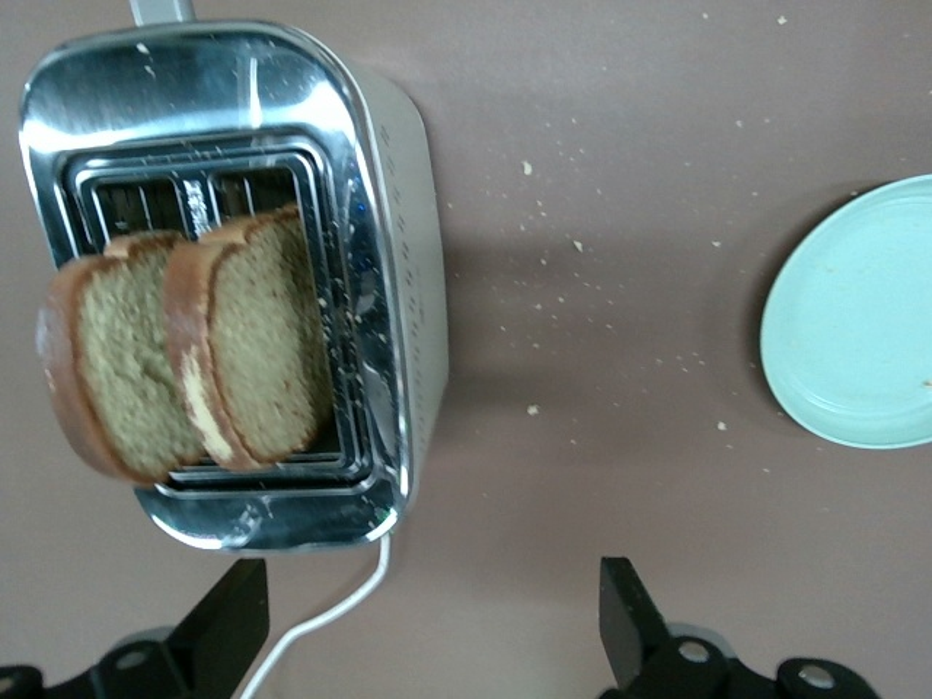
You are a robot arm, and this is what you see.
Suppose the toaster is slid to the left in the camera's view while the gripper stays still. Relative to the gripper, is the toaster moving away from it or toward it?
away from it
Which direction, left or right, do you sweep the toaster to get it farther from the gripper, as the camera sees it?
left
